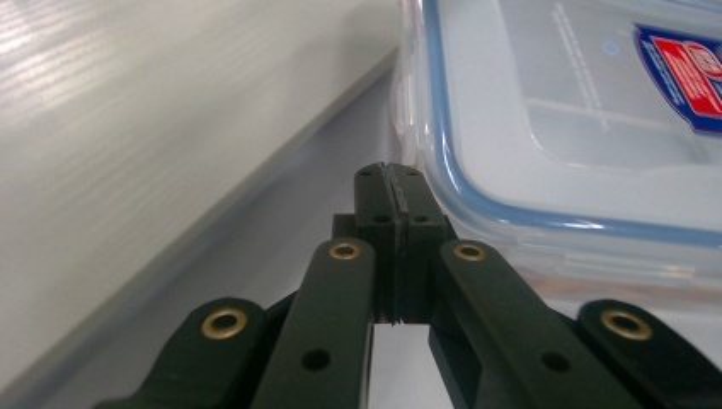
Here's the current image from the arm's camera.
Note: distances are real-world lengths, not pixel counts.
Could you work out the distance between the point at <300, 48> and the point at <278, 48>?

Around 10 millimeters.

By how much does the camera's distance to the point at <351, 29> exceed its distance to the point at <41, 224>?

Approximately 72 millimeters.

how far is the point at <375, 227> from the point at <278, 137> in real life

approx 78 millimeters

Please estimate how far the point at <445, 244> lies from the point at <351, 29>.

Straight line: 146 millimeters.

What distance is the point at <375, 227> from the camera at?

Somewhere near 88 millimeters.

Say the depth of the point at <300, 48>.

It's about 174 millimeters away.

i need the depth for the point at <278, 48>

Approximately 171 millimeters.

